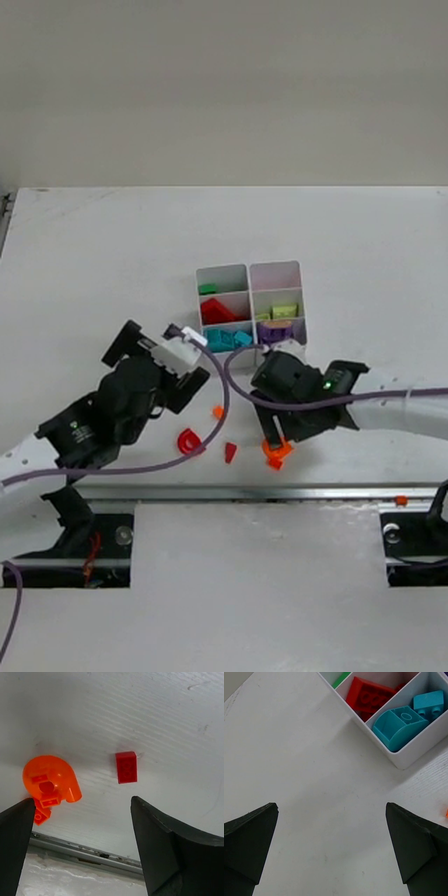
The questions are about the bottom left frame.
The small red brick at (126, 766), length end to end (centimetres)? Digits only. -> 2.5
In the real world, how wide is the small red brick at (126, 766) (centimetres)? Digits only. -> 1.6
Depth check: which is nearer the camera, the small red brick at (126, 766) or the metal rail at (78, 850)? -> small red brick
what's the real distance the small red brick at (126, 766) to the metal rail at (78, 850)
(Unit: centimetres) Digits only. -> 12.4
